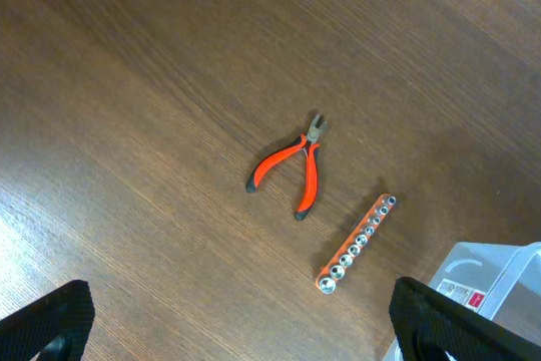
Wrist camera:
Question: Trimming the image upward from its lower edge, which of the pliers at (305, 143) or the orange socket rail at (334, 271) is the last to be trimmed off?
Answer: The pliers

Question: If this image were a map with north pointing up, which of the orange socket rail at (334, 271) or the pliers at (305, 143) would lie further north?
Answer: The pliers

Question: Suppose the container at (500, 279) gets nudged to the right in the picture; would it end up more centred?
Answer: No

